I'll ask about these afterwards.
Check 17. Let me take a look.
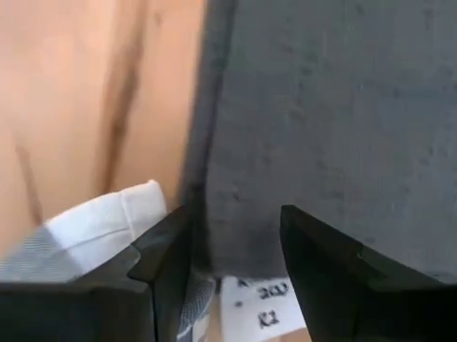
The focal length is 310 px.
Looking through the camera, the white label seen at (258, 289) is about 123mm away.
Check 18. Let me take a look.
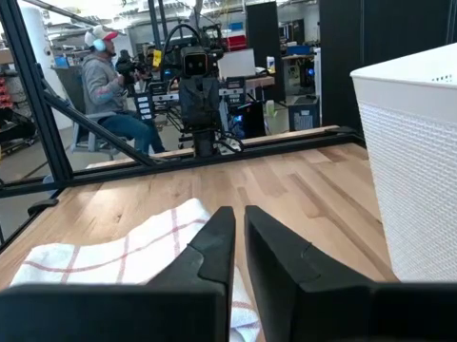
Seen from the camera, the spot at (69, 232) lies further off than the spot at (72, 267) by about 197mm.
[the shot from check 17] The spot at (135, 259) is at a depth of 65mm.
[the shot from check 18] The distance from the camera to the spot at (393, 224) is 307mm.
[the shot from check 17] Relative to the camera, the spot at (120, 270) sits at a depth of 60mm.
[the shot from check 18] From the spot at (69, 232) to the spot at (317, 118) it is 2810mm.
